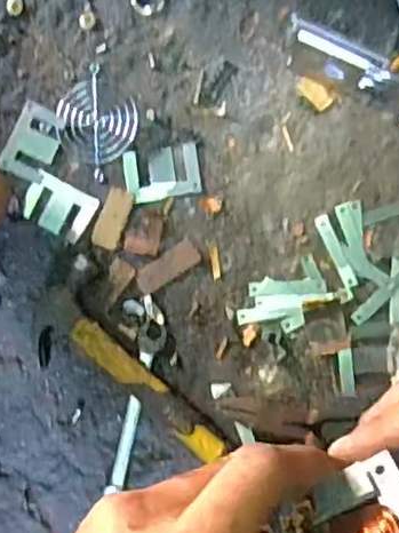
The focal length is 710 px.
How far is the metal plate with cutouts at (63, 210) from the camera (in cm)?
64.4
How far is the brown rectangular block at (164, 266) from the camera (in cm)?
62.4
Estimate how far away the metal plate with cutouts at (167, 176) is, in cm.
62.8
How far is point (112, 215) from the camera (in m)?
0.631
